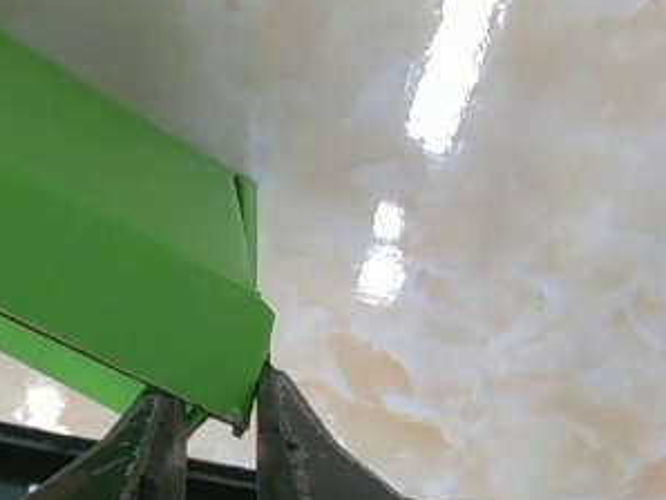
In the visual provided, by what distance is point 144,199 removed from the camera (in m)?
0.16

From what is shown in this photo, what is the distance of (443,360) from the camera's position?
25.1cm

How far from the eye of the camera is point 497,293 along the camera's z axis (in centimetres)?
24.3

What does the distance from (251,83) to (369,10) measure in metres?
0.03

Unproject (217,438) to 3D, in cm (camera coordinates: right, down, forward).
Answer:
(-3.4, 5.6, 25.7)

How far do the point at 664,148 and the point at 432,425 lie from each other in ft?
0.33

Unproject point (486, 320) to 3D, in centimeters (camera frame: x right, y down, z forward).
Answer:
(4.2, 2.0, 24.6)

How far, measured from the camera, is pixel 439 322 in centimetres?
24.5

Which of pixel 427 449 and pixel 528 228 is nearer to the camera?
pixel 528 228

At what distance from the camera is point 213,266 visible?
148 mm

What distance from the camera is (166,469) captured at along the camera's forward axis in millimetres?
104

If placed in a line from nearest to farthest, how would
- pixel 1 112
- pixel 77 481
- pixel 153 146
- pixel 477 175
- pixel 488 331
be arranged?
1. pixel 77 481
2. pixel 1 112
3. pixel 153 146
4. pixel 477 175
5. pixel 488 331

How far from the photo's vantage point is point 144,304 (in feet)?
0.46

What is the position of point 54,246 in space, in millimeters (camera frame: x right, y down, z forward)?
(-44, -1, 135)

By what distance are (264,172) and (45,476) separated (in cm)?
11.8

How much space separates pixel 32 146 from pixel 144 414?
0.06 metres

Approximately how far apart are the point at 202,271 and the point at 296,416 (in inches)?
1.46

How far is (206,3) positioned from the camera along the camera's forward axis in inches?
7.96

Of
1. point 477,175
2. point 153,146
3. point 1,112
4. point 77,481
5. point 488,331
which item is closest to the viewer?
point 77,481

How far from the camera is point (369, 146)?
22.1cm

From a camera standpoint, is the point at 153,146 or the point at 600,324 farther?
the point at 600,324

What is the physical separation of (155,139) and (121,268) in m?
0.07

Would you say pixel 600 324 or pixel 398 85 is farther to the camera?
pixel 600 324
